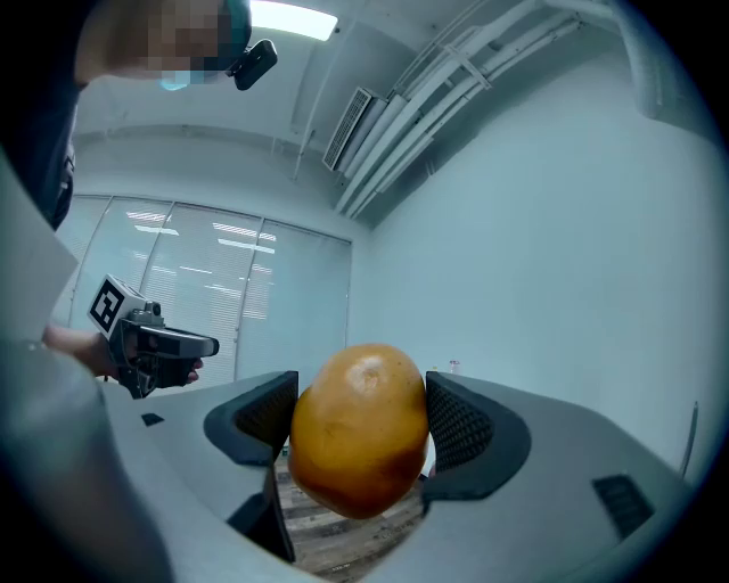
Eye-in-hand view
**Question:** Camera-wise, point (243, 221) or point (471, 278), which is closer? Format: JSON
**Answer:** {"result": "point (471, 278)"}

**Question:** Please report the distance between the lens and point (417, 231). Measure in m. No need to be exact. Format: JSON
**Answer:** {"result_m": 1.6}

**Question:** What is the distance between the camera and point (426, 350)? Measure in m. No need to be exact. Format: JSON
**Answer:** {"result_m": 1.3}

